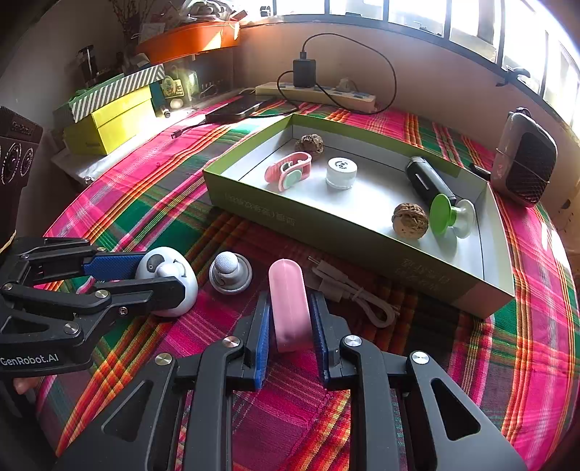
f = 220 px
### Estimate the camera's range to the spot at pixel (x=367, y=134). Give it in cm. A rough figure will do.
approx. 21 cm

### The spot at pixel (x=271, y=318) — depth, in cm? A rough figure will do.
approx. 10 cm

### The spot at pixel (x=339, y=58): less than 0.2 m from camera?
no

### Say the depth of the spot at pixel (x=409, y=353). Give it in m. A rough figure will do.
approx. 0.10 m

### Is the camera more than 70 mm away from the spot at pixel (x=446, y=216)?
yes

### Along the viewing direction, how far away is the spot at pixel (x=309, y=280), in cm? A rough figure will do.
approx. 13 cm

